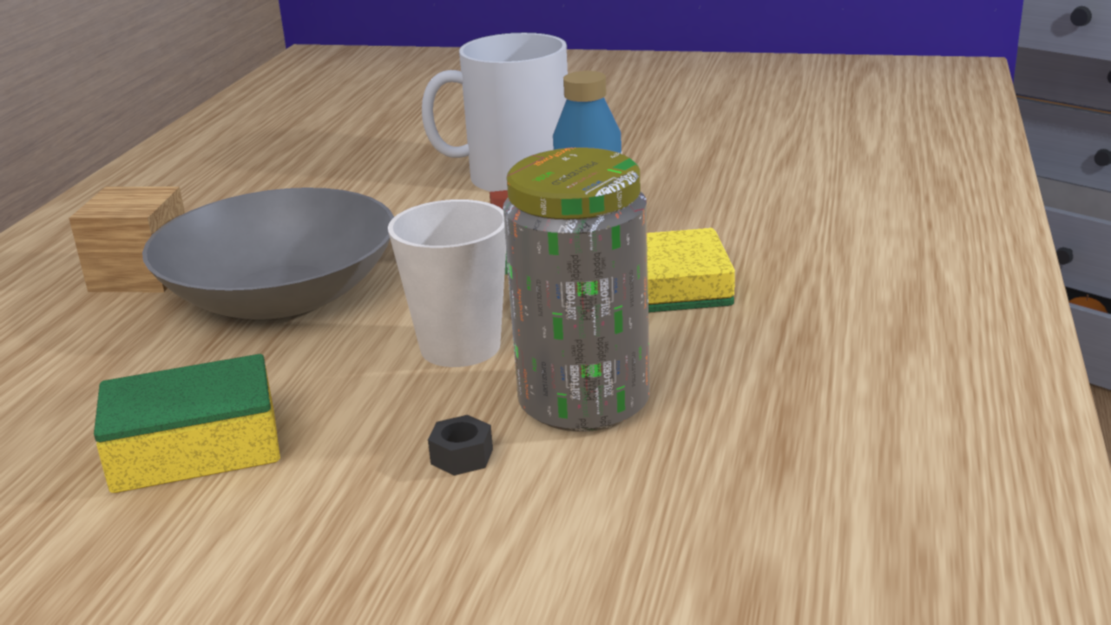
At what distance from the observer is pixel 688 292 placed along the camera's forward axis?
829 millimetres

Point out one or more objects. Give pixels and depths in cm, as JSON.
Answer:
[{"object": "mug", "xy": [503, 102], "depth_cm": 100.2}, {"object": "nut", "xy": [460, 444], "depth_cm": 67.2}]

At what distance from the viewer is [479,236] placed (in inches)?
31.42

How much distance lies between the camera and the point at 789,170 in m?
1.054

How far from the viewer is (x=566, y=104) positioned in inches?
33.94

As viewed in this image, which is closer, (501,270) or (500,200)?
(501,270)

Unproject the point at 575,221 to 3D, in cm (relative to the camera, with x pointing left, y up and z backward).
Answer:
(-1.0, 4.8, -64.5)

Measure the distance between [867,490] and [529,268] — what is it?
0.707ft

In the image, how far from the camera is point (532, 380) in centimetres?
70.0

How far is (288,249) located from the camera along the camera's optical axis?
3.073ft

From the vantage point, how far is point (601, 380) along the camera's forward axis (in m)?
0.687

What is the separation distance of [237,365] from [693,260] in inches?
12.38

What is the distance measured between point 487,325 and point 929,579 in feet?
1.041

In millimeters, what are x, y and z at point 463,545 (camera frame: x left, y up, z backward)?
(47, -119, -621)

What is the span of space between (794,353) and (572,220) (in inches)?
8.17

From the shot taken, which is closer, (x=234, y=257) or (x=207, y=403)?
(x=207, y=403)

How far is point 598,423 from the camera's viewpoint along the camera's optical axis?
27.55 inches
